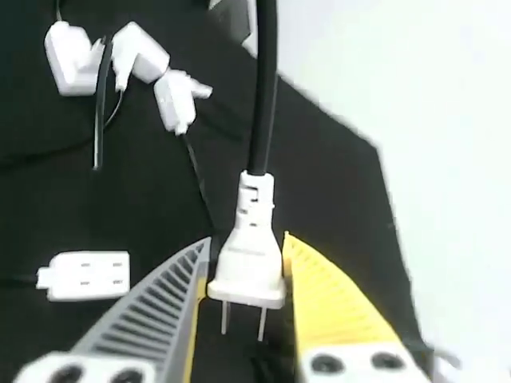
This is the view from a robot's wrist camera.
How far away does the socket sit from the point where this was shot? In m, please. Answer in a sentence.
The distance from the camera to the socket is 0.250 m.
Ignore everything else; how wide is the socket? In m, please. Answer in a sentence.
Width-wise, the socket comes in at 0.033 m.
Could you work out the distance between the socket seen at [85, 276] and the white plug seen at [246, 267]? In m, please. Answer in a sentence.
The Euclidean distance from the socket to the white plug measures 0.180 m.
